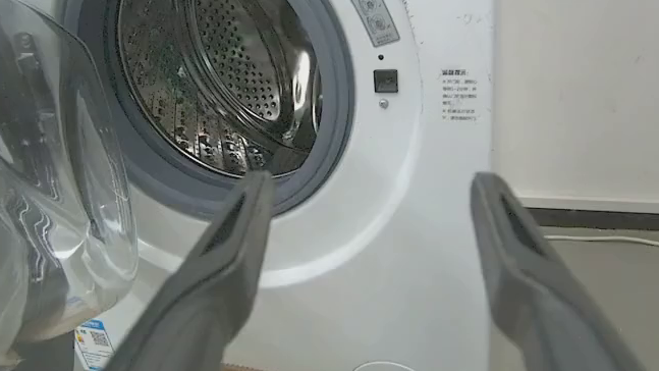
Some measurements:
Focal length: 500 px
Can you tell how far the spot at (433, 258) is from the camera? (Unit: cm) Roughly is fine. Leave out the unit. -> 51
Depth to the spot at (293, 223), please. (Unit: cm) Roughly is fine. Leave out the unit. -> 57
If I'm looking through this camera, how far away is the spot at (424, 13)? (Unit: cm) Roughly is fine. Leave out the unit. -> 40
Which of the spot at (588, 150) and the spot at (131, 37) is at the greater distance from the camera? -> spot at (588, 150)
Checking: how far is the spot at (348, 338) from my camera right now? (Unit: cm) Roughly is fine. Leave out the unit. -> 60
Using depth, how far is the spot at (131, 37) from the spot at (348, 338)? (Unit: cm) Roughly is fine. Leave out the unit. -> 46
